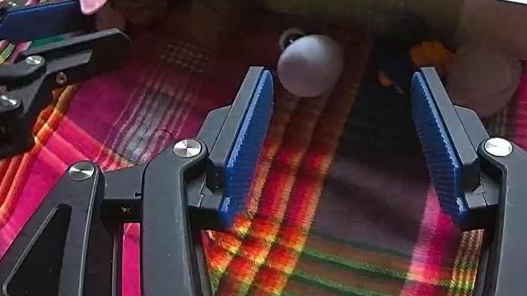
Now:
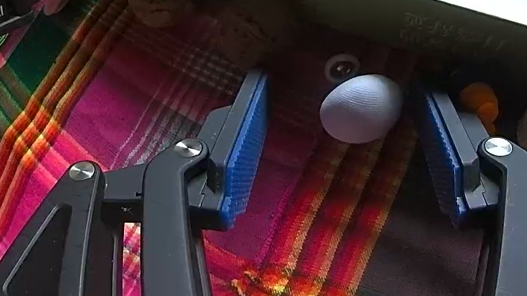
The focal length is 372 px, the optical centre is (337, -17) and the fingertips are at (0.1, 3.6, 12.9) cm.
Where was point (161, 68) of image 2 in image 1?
[144, 57]
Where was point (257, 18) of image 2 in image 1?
[224, 9]
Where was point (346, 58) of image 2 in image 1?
[297, 31]
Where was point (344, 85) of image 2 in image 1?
[292, 46]
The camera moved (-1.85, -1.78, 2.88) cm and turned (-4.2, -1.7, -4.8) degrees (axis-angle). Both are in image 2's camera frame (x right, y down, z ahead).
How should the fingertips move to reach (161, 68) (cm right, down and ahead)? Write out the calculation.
Match in image 1: (144, 57)
Lens distortion: significant, but it mostly cancels in the depth
With the camera's turn undone = (144, 57) rotated by (4.2, 1.7, 4.8) degrees = (155, 13)
Shift in y = 13 - 68 = -55 px
Pixels from centre = 13 - (-17) = 30 px
Depth = (focal length × move down - pixels from centre × move ahead) / shift = (372 × (-1.78) - 30 × 2.88) / (-55) = (-662.16 - 86.4) / (-55) = -748.56 / (-55) = 13.6 cm
Right of the camera ≈ -7.2 cm
Down from the camera ≈ 3.4 cm
Offset = (right, down, depth) - fingertips = (-7.2, 3.4, 13.6) - (0.1, 3.6, 12.9) = (-7.3, -0.2, 0.7) cm
Would closing now pinch that exact spot? no
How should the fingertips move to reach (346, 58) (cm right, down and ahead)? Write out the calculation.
Match in image 1: (297, 31)
Lens distortion: small
With the camera's turn undone = (297, 31) rotated by (4.2, 1.7, 4.8) degrees = (306, 0)
Shift in y = 0 - 58 = -58 px
Pixels from centre = 0 - (-17) = 17 px
Depth = (focal length × move down - pixels from centre × move ahead) / shift = (372 × (-1.78) - 17 × 2.88) / (-58) = (-662.16 - 48.96) / (-58) = -711.12 / (-58) = 12.3 cm
Right of the camera = (x - centre x) × depth / focal length = (346 - 337) × 12.3 / 372 = 0.3 cm
Down from the camera = (y - centre y) × depth / focal length = (58 - (-17)) × 12.3 / 372 = 2.5 cm
Offset = (right, down, depth) - fingertips = (0.3, 2.5, 12.3) - (0.1, 3.6, 12.9) = (0.2, -1.1, -0.6) cm
Would closing now pinch that exact spot? maybe
